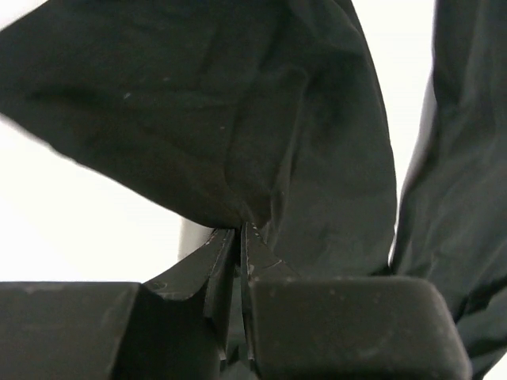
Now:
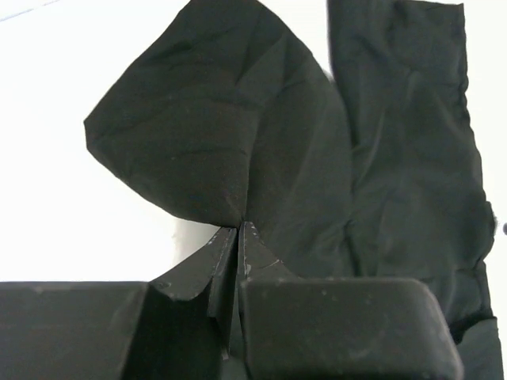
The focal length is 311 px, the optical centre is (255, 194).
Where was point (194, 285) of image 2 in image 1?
on the gripper
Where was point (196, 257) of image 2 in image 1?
on the gripper
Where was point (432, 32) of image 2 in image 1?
out of view
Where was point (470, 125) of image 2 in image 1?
out of view
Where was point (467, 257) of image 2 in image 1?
out of view
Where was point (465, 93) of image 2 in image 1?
out of view
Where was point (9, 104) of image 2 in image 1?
out of view
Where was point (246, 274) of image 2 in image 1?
on the gripper
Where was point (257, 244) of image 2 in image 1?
on the gripper
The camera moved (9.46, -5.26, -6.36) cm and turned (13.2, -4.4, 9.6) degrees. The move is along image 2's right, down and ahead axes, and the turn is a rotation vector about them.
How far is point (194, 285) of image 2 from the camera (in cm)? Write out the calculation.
In image 1: it moves with the camera, so can't triangulate
Depth ≈ 7.4 cm
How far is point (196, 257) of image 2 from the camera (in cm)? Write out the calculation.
In image 1: it moves with the camera, so can't triangulate
Depth ≈ 9.7 cm
